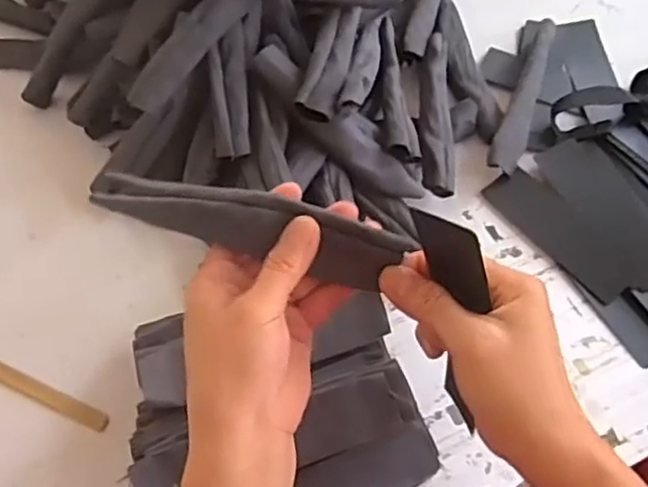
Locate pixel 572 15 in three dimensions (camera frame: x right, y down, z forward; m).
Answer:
(0.271, -0.248, 0.750)

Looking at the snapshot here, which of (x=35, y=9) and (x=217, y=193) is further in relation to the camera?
(x=35, y=9)

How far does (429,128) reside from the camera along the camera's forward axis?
0.64m

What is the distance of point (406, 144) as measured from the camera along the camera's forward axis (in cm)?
60.3

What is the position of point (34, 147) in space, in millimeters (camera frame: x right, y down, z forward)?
(-296, -98, 704)

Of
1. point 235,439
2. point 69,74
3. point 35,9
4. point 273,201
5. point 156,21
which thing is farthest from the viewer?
point 35,9

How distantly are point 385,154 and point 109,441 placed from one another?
1.095 feet

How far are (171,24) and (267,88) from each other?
111mm

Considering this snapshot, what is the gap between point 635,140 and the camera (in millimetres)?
654

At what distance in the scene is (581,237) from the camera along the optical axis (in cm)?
61.6

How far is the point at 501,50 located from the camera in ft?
2.41

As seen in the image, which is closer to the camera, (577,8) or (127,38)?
(127,38)

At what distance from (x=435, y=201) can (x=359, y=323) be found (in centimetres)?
18.1

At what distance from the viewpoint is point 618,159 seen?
64.6 centimetres

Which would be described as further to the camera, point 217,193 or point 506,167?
point 506,167

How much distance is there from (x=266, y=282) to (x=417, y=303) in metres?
0.08

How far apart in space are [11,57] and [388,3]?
16.22 inches

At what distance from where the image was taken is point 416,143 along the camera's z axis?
2.019ft

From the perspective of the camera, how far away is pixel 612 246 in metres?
0.61

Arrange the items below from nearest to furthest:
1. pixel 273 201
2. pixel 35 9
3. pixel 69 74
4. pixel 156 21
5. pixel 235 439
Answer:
pixel 235 439
pixel 273 201
pixel 156 21
pixel 69 74
pixel 35 9

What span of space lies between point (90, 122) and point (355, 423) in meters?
0.40

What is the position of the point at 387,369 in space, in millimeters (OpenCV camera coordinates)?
(45, 88, 485)

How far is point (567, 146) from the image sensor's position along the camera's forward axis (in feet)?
2.15
